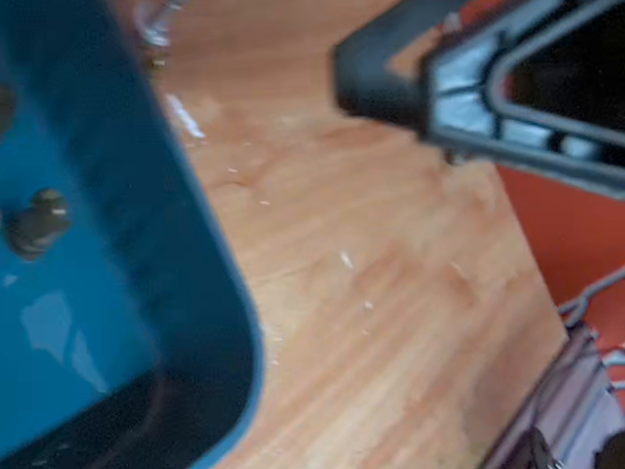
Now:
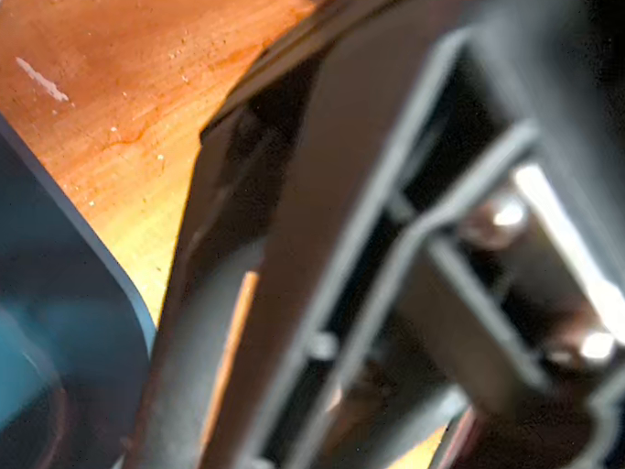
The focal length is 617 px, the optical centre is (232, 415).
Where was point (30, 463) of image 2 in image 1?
[126, 430]
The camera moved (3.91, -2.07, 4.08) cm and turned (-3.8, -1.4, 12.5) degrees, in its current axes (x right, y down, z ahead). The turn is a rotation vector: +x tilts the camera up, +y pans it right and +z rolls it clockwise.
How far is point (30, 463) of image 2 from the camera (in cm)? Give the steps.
In image 1: (126, 430)
Lens distortion: small
Corrected for the turn = (126, 430) rotated by (3.8, 1.4, -12.5) degrees = (143, 410)
Parallax in x = 143 - 30 = 113 px
Pixels from centre = 143 - 232 = -89 px
Depth = (focal length · move right - pixels from centre · move ahead) / parallax = (617 · 3.91 - (-89) · 4.08) / 113 = (2412.47 - (-363.12)) / 113 = 2775.59 / 113 = 24.6 cm
